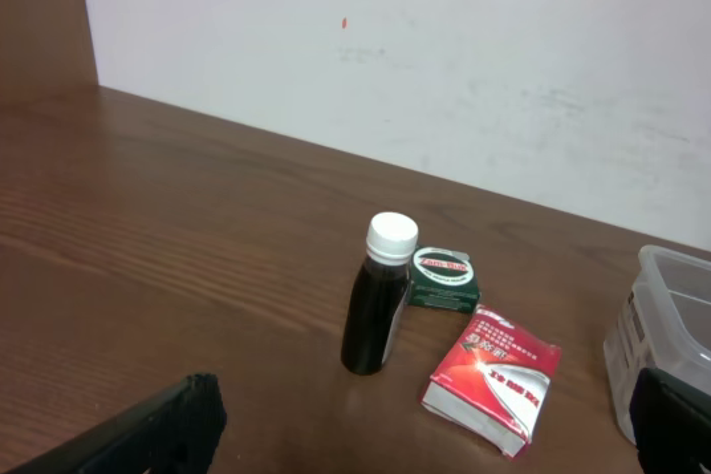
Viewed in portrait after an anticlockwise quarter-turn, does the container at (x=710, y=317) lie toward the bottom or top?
top

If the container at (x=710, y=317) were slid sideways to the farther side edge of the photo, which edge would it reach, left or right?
left

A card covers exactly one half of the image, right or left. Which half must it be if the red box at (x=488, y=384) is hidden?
right

